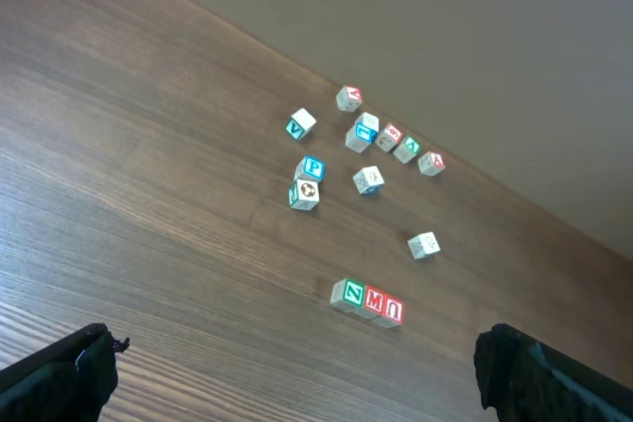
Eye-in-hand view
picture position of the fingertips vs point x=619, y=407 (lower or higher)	higher
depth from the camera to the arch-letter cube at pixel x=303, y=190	20.0 inches
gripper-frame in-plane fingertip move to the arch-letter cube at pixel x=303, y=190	0.1 inches right, then 5.2 inches down
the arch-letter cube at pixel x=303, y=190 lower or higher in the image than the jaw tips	higher
